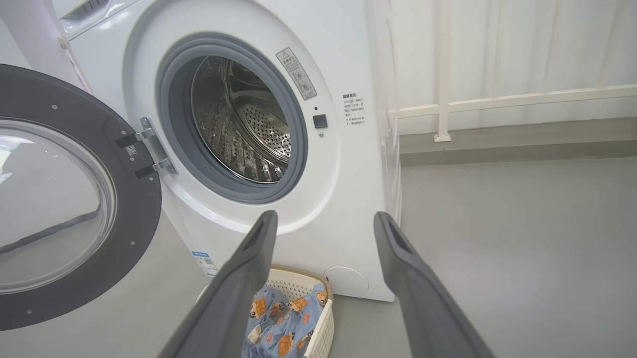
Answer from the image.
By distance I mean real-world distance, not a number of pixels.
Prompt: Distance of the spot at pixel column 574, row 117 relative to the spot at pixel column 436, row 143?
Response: That's roughly 649 millimeters.

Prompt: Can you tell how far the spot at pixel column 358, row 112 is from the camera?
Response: Roughly 373 millimeters.

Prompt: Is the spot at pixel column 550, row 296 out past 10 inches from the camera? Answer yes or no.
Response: yes

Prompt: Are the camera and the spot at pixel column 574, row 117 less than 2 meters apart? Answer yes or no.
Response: yes

